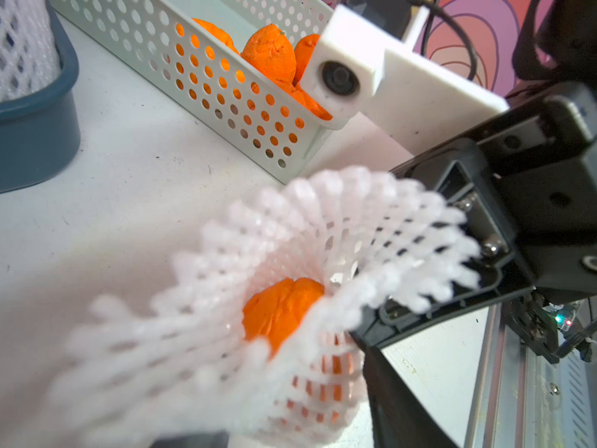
When the point at <123, 74> and the point at <566, 329> are compared by camera distance, the farther is the point at <566, 329>.
Measured from the camera, the point at <563, 394> is 25.9 cm away.
Comparing the point at <177, 196> and the point at <81, 253>, the smaller distance from the camera belongs to the point at <81, 253>.
Weighing the point at <143, 232> against the point at <268, 146> for camera distance, the nearer is the point at <143, 232>.
Going straight from the point at <268, 146> to the point at <123, 74> covers 15.7 cm.
